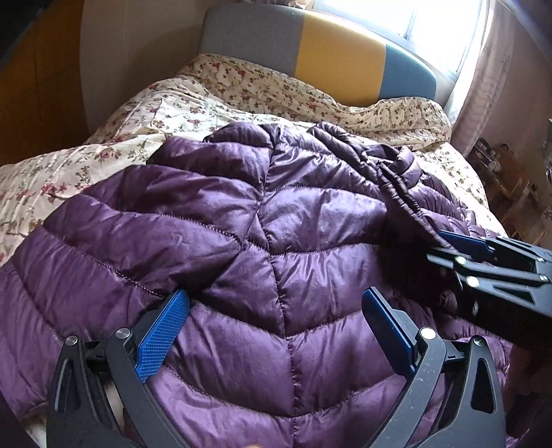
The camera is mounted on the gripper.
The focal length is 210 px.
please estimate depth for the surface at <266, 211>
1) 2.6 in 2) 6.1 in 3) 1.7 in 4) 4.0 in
2
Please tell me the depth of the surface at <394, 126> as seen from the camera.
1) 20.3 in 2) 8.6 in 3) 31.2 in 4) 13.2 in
3
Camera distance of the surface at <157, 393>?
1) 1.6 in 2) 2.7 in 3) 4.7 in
2
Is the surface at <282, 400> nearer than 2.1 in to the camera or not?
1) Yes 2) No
2
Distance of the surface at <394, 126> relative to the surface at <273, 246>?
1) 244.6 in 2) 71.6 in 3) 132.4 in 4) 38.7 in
4
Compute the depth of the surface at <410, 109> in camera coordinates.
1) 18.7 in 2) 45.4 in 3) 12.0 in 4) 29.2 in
4
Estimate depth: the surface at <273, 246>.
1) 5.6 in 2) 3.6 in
1
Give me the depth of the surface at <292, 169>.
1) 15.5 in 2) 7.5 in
2
